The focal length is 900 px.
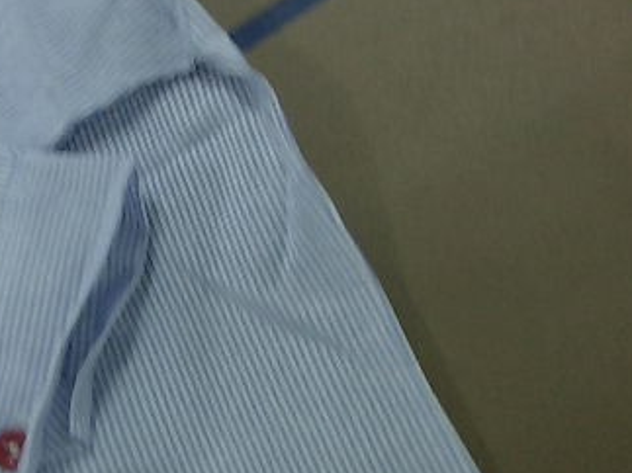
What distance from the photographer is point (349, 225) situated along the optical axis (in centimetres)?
27.7

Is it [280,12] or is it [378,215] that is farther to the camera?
[280,12]

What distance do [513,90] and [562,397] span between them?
3.64 inches

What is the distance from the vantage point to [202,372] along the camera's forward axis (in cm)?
27.6

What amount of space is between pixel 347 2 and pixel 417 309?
105mm

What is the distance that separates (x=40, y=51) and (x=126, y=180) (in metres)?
0.06

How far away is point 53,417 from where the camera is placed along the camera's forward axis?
10.72 inches

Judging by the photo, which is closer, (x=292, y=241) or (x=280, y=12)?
(x=292, y=241)

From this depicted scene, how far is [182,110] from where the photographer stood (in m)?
0.30

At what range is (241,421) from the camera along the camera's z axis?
10.58 inches

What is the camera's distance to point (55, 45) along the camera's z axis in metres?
0.31

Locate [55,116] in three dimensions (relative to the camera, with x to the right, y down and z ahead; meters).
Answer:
(-0.087, -0.040, 0.306)

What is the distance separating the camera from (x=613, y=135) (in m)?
0.26

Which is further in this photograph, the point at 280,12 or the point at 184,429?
the point at 280,12

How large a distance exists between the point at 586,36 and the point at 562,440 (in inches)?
4.70

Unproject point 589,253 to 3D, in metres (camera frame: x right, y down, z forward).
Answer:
(0.077, 0.005, 0.255)

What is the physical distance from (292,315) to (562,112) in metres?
0.10

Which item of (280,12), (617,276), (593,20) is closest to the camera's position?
(617,276)

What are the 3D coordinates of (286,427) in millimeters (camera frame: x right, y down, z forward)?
(-9, 56, 265)

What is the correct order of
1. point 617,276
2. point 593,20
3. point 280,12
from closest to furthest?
1. point 617,276
2. point 593,20
3. point 280,12

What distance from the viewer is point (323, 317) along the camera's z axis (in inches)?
10.61

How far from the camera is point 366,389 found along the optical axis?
0.26 metres
